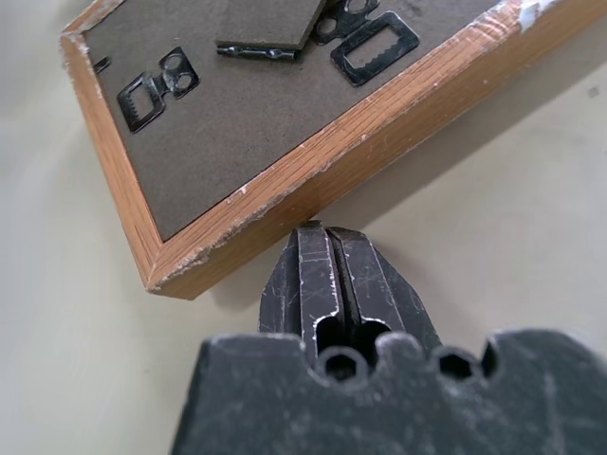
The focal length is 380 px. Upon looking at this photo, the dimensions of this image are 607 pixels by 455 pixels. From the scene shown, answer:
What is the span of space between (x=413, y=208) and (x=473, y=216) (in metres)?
0.015

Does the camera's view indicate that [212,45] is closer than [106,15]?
Yes

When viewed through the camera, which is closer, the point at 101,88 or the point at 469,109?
the point at 469,109

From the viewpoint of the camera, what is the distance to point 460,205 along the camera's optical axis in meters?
0.099

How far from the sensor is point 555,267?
0.087m

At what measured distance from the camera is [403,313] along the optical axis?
64 millimetres

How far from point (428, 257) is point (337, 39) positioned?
6.4cm

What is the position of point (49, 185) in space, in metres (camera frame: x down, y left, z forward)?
(-0.018, 0.106, 0.158)

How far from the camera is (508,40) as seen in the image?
0.086m

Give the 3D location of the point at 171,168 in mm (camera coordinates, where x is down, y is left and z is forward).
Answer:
(-17, 37, 109)

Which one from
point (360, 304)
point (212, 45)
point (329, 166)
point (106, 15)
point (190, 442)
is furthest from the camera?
point (106, 15)

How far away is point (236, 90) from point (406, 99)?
0.162ft

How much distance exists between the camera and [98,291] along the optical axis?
13.3cm

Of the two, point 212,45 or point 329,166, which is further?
point 212,45

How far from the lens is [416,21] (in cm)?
9.5

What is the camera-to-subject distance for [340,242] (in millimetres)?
93

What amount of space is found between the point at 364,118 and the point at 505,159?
0.040m

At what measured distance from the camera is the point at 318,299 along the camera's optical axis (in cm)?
6.7

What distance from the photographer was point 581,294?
0.084 m

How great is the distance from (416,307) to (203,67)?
0.096m

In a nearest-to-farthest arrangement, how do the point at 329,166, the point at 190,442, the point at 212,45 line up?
the point at 190,442 → the point at 329,166 → the point at 212,45

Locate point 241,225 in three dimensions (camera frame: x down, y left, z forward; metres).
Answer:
(-0.001, 0.014, 0.095)

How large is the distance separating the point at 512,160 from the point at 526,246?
0.023m
